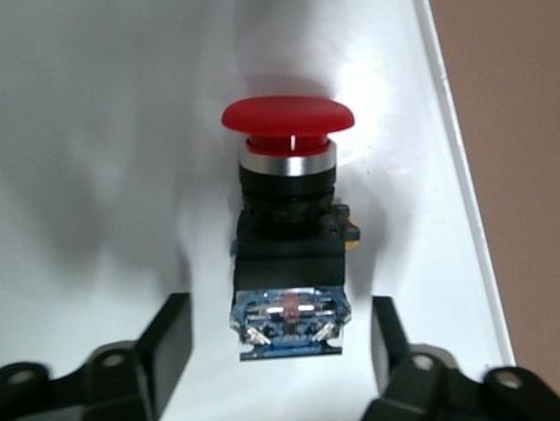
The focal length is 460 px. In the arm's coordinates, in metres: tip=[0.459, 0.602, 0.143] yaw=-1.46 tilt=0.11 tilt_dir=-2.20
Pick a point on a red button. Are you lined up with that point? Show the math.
Red button: at (288, 221)
Where the gripper would land: (284, 317)
Offset right in the image ≈ 0.002 m
Offset up in the image ≈ 0.038 m
Image right, in the arm's axes = (cos(yaw), sin(yaw)) = (cos(-1.46), sin(-1.46)) = (0.111, -0.994)
Image up, in the arm's axes = (-sin(yaw), cos(yaw)) = (0.994, 0.111)
Move = offset right · image right + offset up · image up = 0.002 · (0.111, -0.994) + 0.038 · (0.994, 0.111) = (0.038, 0.002) m
Goal = tip + move = (0.459, 0.602) + (0.038, 0.002) = (0.497, 0.604) m
Distance to move = √(0.038² + 0.002²) = 0.038 m
Lined up (within 0.02 m)? 0.038 ≥ 0.02, so no
